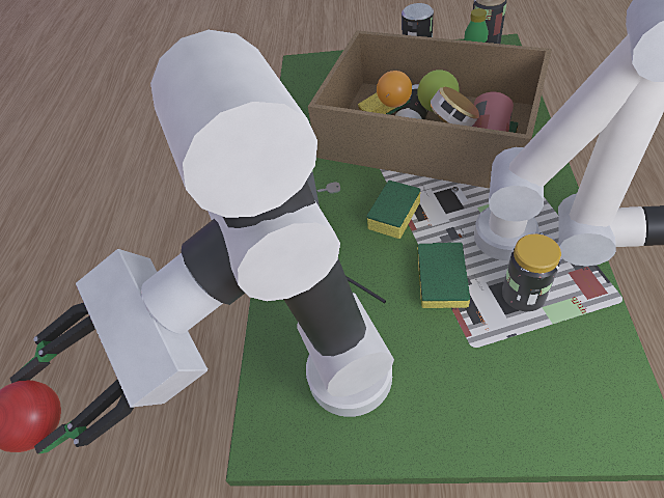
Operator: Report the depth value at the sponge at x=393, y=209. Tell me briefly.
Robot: Maybe 0.855 metres.
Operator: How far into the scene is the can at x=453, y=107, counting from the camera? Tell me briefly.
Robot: Close to 0.862 metres.
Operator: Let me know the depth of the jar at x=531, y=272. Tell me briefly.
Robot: About 0.678 metres.
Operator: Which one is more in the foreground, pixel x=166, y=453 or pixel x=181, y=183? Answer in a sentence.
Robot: Pixel x=166, y=453 is nearer.
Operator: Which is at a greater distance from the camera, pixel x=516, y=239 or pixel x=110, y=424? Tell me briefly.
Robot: Pixel x=516, y=239, I'd say.
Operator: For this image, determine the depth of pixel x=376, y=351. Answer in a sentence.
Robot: The camera is 0.589 metres from pixel x=376, y=351.
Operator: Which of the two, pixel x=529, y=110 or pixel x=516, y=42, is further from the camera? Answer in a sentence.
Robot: Pixel x=516, y=42 is deeper.
